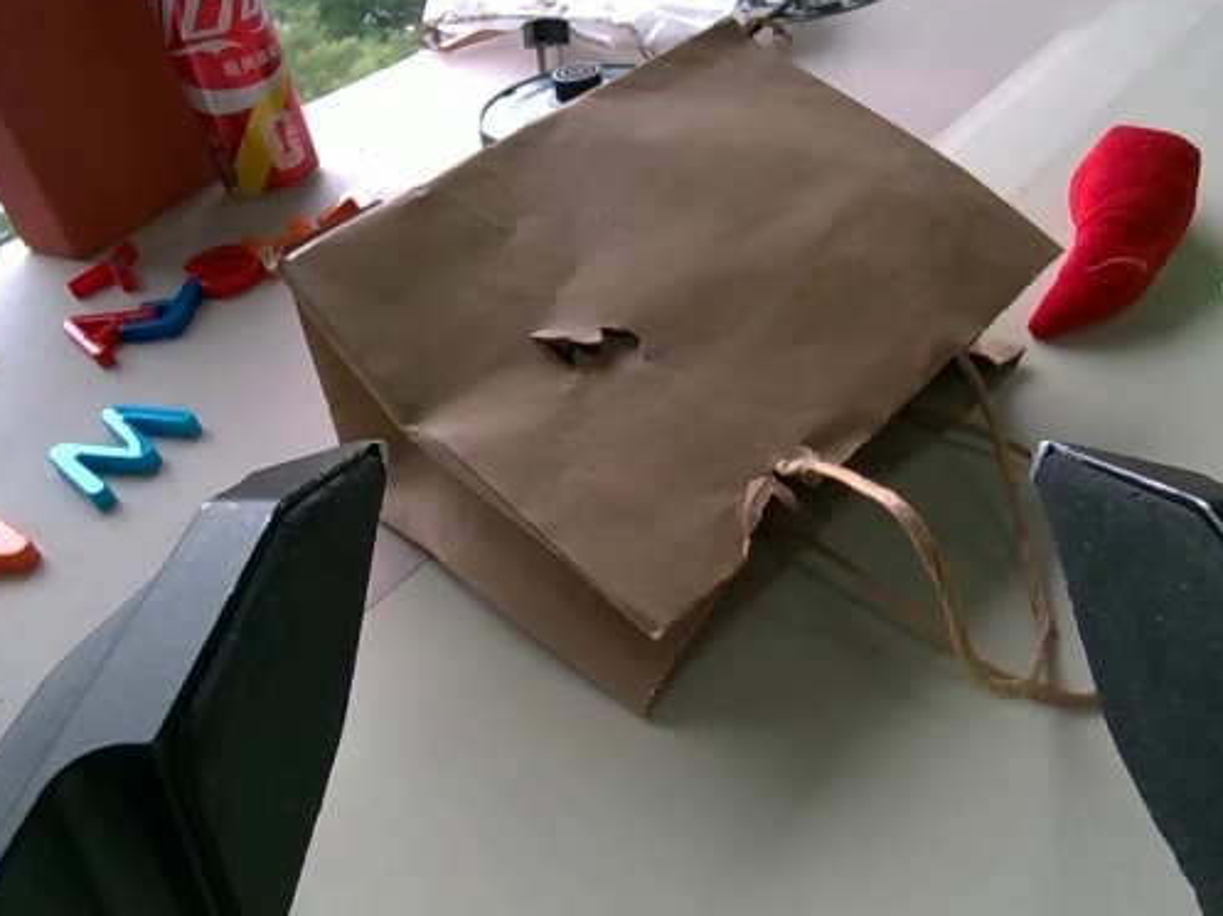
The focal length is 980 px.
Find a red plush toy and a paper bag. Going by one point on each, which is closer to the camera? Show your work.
Red plush toy: pixel (1135, 183), depth ≈ 36.2 cm
Paper bag: pixel (687, 286), depth ≈ 28.1 cm
Depths: 28.1 < 36.2
Closer to the camera: paper bag
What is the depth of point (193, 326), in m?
0.460
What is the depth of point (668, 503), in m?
0.242
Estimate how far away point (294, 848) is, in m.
0.076
